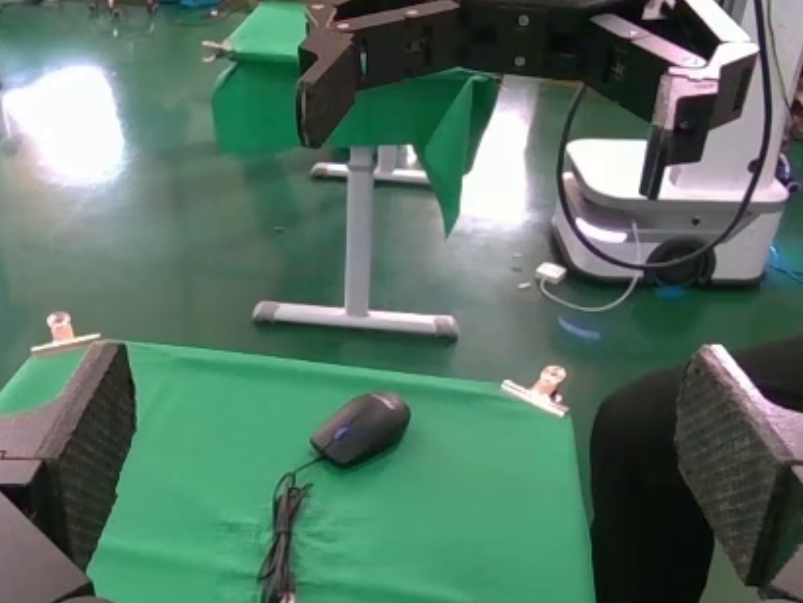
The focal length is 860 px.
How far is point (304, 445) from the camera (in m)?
0.82
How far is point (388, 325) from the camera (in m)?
2.19
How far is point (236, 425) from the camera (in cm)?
84.3
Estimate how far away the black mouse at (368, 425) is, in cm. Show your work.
Physical size: about 9.7 cm
Edge pixels: (324, 455), (404, 402)
Apparent size = sqrt((404 - 324)^2 + (455 - 402)^2) = 96 px
Distance = focal length * physical size / apparent size = 860 * 9.7 / 96 = 86.9 cm
